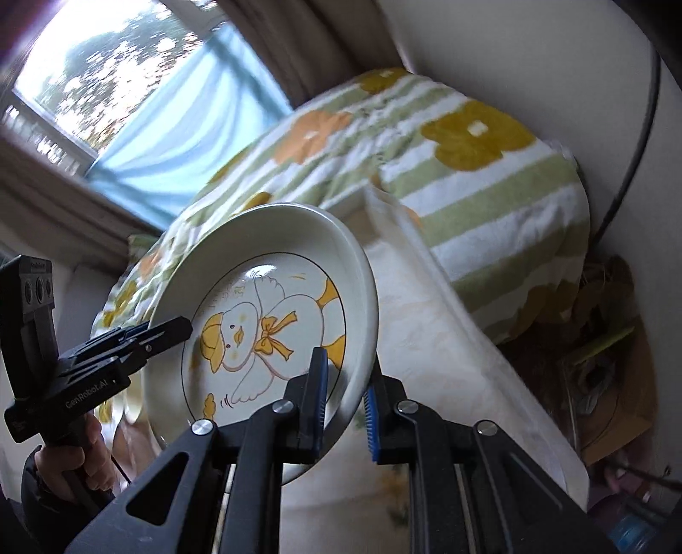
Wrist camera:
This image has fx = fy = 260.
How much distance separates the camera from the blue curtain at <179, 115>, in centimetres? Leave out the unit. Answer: 89.3
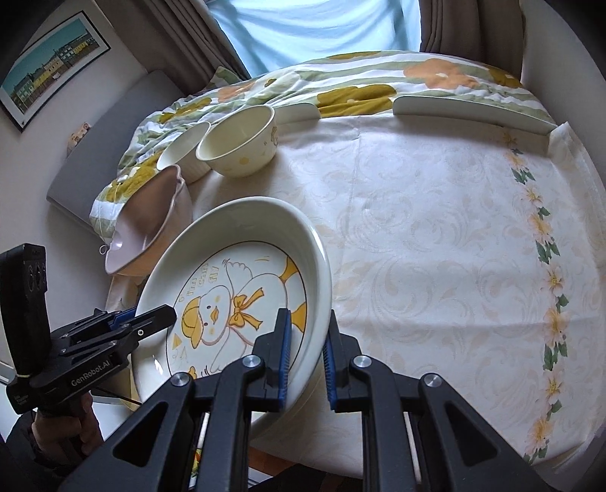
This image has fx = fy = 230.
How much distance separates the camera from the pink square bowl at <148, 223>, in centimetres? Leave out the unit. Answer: 30.8
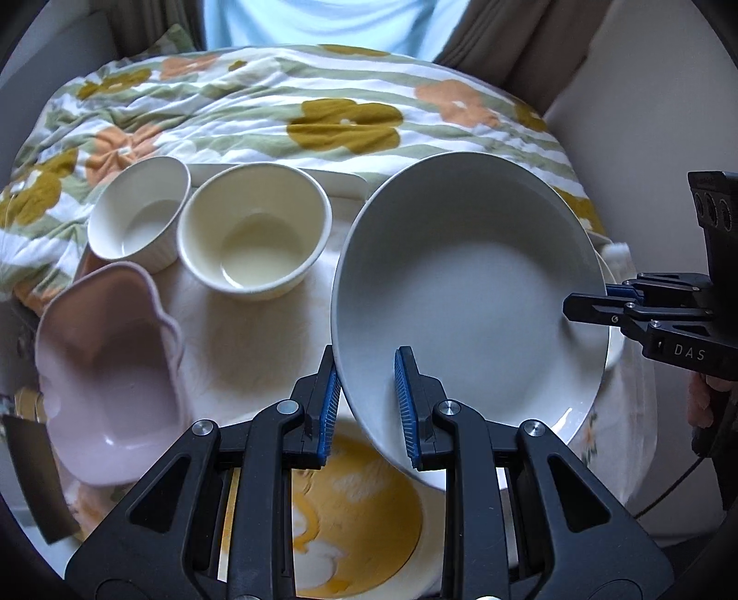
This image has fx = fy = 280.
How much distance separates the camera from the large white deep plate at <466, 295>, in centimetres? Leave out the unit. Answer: 15.2
